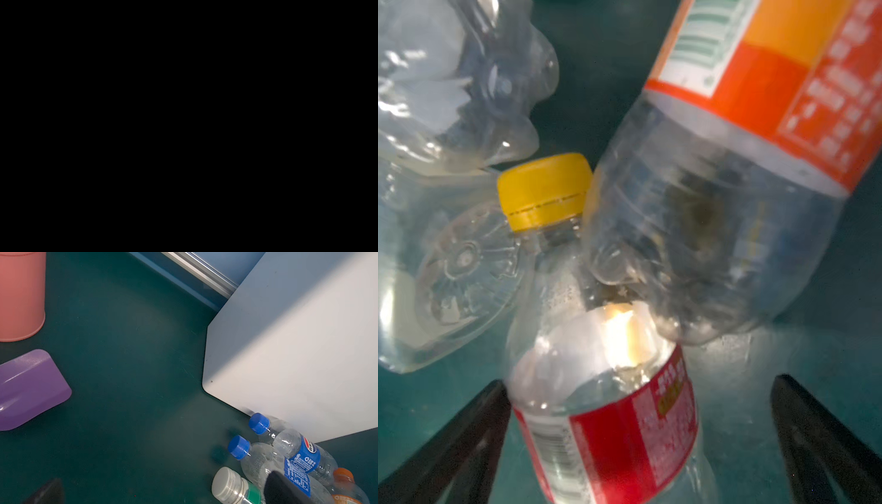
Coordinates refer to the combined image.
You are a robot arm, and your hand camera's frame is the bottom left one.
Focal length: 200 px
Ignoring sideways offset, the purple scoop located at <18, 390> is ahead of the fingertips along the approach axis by 12.2 centimetres.
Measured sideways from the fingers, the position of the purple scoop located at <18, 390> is 15.0 centimetres left.
